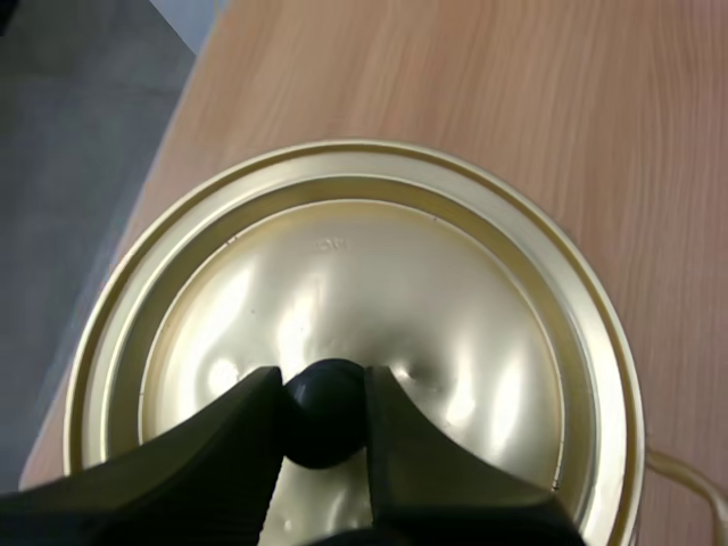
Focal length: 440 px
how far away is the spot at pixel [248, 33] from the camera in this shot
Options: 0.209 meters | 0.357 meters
0.357 meters
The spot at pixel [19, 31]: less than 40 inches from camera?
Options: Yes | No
No
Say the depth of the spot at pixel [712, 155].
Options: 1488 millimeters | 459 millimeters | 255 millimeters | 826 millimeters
255 millimeters
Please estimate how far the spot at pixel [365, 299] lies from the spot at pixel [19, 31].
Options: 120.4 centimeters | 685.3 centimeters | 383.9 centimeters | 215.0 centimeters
215.0 centimeters
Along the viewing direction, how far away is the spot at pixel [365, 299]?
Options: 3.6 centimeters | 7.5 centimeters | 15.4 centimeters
15.4 centimeters
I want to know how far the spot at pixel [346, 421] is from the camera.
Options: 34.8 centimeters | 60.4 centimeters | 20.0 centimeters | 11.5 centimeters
11.5 centimeters
